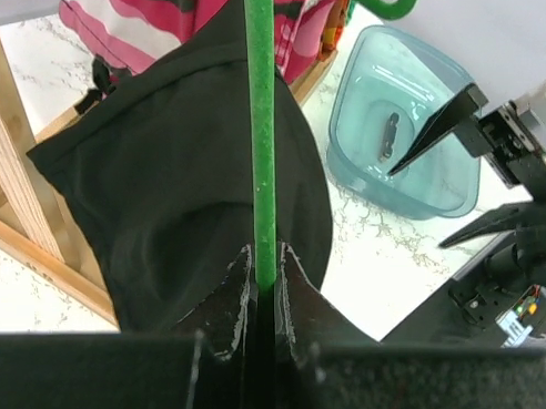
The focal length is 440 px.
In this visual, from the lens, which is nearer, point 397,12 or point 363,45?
point 397,12

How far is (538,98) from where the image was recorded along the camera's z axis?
30.3cm

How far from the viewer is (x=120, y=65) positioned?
44.0 cm

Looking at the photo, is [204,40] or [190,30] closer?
[204,40]

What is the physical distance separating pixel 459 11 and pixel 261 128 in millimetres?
913

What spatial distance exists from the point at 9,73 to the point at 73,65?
1.517 feet

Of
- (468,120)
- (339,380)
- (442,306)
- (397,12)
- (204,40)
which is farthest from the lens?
(442,306)

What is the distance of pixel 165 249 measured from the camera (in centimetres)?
21.7

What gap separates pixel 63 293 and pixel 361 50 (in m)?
0.613

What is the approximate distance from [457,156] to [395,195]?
16.3cm

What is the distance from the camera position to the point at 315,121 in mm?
729

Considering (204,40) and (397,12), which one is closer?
(204,40)

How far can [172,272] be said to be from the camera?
21.5 centimetres

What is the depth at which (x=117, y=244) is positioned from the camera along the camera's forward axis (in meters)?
0.238

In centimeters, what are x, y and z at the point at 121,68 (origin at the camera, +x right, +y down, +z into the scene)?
(-15.5, -14.0, 44.0)

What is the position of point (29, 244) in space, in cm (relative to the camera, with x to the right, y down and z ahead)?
(-26.3, 4.3, 46.5)

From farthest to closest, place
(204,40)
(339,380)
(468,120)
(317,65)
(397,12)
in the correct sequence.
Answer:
(317,65) → (468,120) → (397,12) → (204,40) → (339,380)

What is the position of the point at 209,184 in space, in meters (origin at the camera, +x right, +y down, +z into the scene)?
(-0.031, -0.010, 0.213)

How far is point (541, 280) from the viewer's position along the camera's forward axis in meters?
0.557

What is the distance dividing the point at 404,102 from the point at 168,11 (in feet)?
1.795

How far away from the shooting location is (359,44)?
0.724m

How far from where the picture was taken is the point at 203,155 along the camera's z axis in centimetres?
22.0

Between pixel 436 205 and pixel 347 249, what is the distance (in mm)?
170
